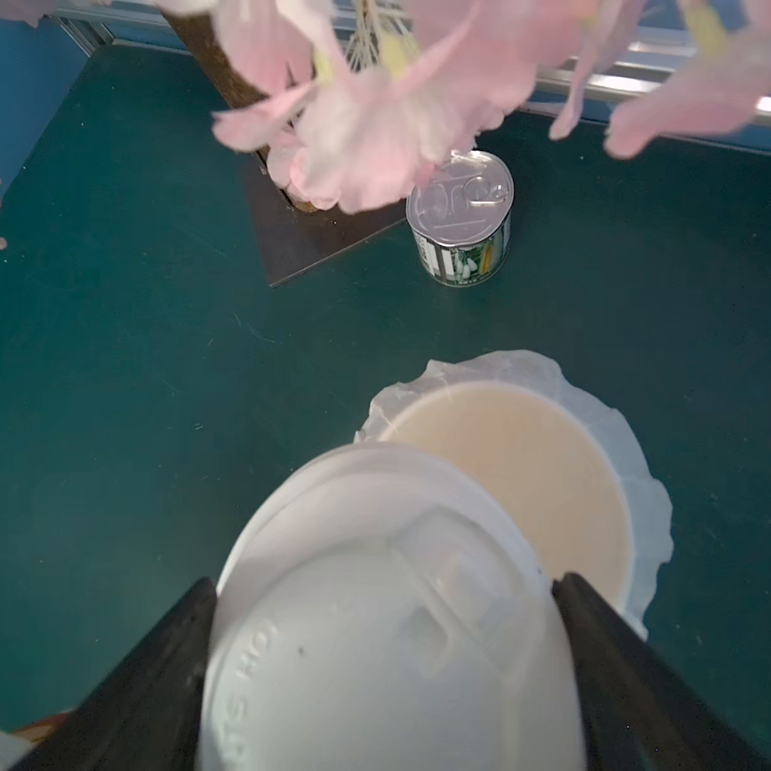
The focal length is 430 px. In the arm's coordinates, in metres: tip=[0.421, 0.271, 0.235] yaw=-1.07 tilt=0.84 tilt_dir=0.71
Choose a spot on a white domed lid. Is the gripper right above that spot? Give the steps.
White domed lid: pixel (382, 640)
Spot straight below the gripper: (379, 616)
Error right in the picture ≈ 0.006 m
Error up in the picture ≈ 0.000 m
Picture right, in the arm's axes = (cos(yaw), sin(yaw)) = (cos(-1.07), sin(-1.07)) = (0.480, -0.877)
Picture up, in the arm's axes = (-sin(yaw), cos(yaw)) = (0.877, 0.480)
Move = error right · picture right + error up · picture up = 0.006 · (0.480, -0.877) + 0.000 · (0.877, 0.480) = (0.003, -0.005) m
Target = tip + move = (0.421, 0.271) + (0.003, -0.005) = (0.424, 0.266) m
Distance to move = √(0.003² + (-0.005)²) = 0.006 m
Lined up (within 0.02 m)? 0.006 < 0.02, so yes
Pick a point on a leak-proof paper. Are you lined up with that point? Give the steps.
Leak-proof paper: pixel (642, 480)
Spot straight below the gripper: (379, 616)
Error right in the picture ≈ 0.076 m
Error up in the picture ≈ 0.033 m
Picture right, in the arm's axes = (cos(yaw), sin(yaw)) = (cos(-1.07), sin(-1.07)) = (0.480, -0.877)
Picture up, in the arm's axes = (-sin(yaw), cos(yaw)) = (0.877, 0.480)
Move = error right · picture right + error up · picture up = 0.076 · (0.480, -0.877) + 0.033 · (0.877, 0.480) = (0.065, -0.051) m
Target = tip + move = (0.421, 0.271) + (0.065, -0.051) = (0.486, 0.220) m
Distance to move = √(0.065² + (-0.051)²) = 0.083 m
Lined up (within 0.02 m)? 0.083 ≥ 0.02, so no
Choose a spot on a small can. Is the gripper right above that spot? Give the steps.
Small can: pixel (461, 220)
Spot straight below the gripper: (379, 616)
Error right in the picture ≈ 0.023 m
Error up in the picture ≈ 0.214 m
Picture right, in the arm's axes = (cos(yaw), sin(yaw)) = (cos(-1.07), sin(-1.07)) = (0.480, -0.877)
Picture up, in the arm's axes = (-sin(yaw), cos(yaw)) = (0.877, 0.480)
Move = error right · picture right + error up · picture up = 0.023 · (0.480, -0.877) + 0.214 · (0.877, 0.480) = (0.199, 0.083) m
Target = tip + move = (0.421, 0.271) + (0.199, 0.083) = (0.620, 0.354) m
Distance to move = √(0.199² + 0.083²) = 0.216 m
Lined up (within 0.02 m)? 0.216 ≥ 0.02, so no
